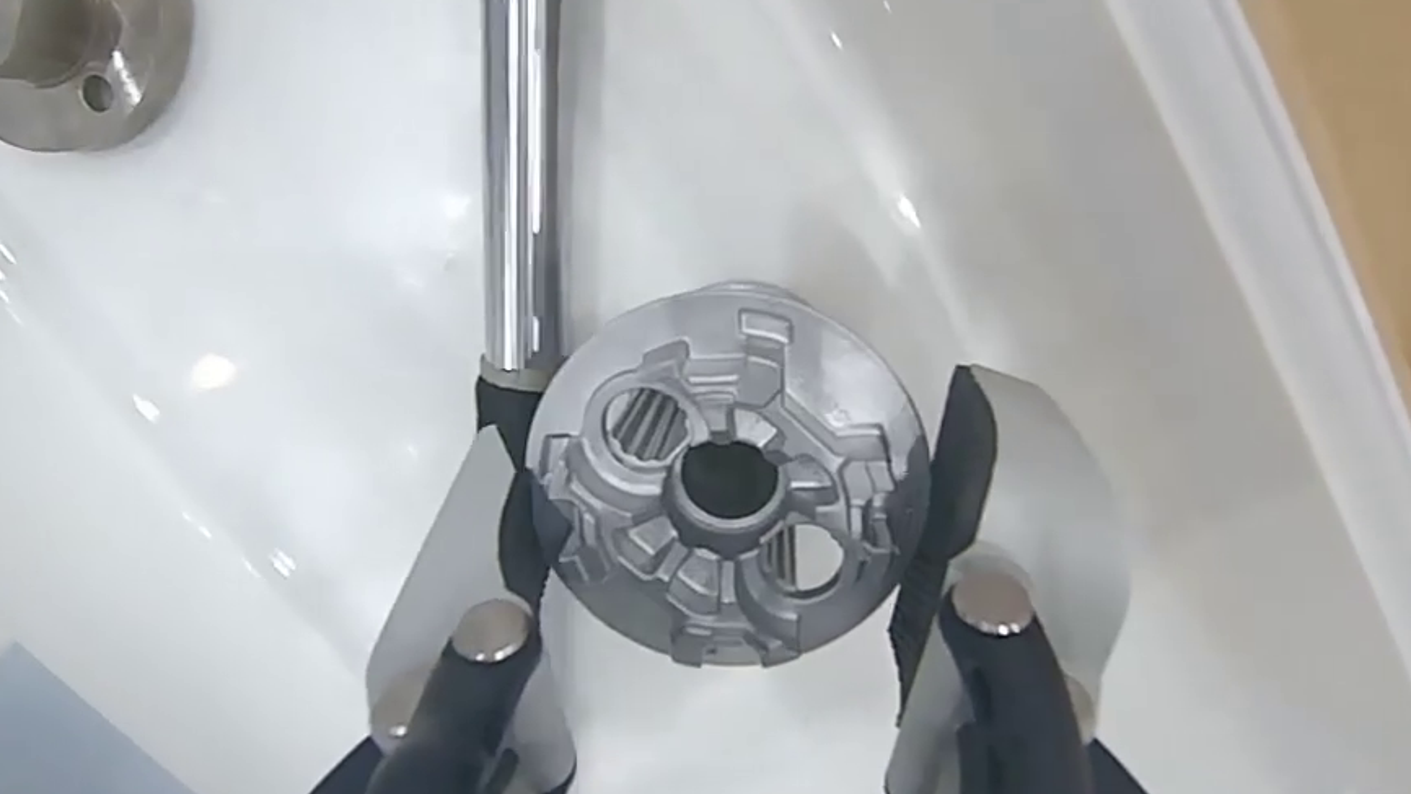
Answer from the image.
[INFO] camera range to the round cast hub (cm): 11
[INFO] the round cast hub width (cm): 6
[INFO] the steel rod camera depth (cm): 14
